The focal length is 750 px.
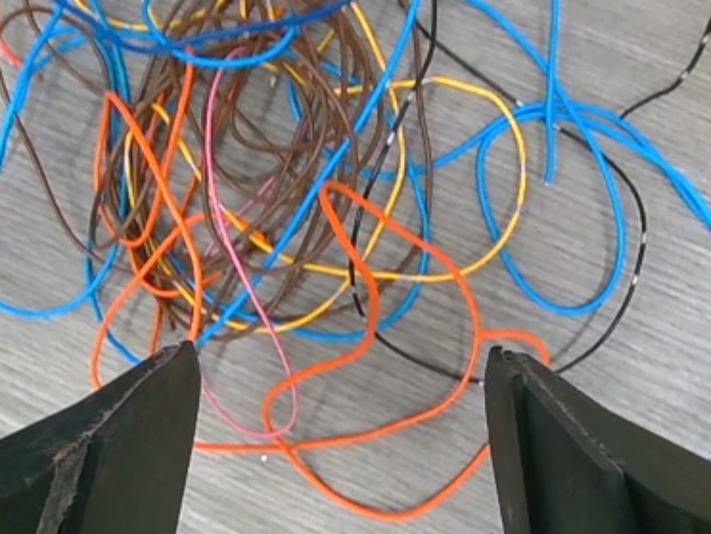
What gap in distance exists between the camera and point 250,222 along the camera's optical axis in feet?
0.799

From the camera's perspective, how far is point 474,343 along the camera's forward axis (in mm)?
239

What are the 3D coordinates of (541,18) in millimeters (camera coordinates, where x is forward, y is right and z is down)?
(241, 60, -80)

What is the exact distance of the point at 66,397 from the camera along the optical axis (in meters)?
0.254

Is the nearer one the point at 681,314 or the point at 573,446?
the point at 573,446

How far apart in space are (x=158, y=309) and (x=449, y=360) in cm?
9.8

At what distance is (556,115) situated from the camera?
0.237 m

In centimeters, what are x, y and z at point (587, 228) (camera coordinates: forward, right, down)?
(23.8, 7.4, -1.2)

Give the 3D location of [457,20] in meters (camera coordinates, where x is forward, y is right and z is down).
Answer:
(0.244, 0.033, -0.080)

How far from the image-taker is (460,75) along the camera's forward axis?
0.243m

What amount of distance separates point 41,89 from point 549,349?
192 mm

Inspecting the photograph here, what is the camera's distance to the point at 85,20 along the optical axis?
0.241 meters

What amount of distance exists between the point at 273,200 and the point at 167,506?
131 millimetres

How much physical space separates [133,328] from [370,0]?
0.440ft

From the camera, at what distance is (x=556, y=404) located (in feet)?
0.365

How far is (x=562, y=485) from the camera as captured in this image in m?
0.104

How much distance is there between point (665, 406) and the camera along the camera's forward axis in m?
0.234

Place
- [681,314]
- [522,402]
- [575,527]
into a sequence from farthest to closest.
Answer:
1. [681,314]
2. [522,402]
3. [575,527]

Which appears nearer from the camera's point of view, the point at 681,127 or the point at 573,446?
the point at 573,446

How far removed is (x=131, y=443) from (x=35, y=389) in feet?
0.553

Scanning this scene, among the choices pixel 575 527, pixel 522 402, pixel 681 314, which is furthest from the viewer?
pixel 681 314

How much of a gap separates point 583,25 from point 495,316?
9.7cm
